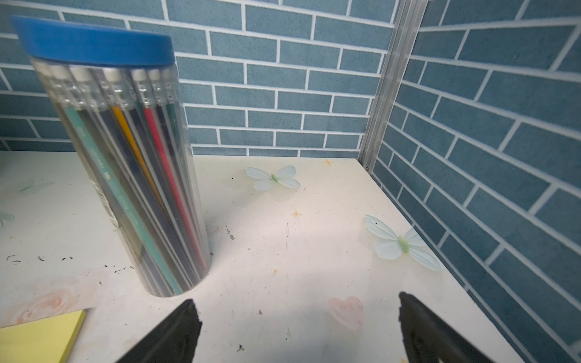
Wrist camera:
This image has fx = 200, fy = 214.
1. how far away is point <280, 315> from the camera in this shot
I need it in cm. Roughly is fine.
20 centimetres from the camera.
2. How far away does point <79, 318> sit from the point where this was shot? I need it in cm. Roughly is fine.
18 centimetres.
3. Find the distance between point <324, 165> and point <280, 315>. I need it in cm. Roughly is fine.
That's roughly 32 centimetres.
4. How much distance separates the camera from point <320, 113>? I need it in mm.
Approximately 453 millimetres.
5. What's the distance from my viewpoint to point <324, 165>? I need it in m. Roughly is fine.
It's roughly 0.47 metres from the lens.
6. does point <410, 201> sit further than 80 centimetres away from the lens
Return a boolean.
False
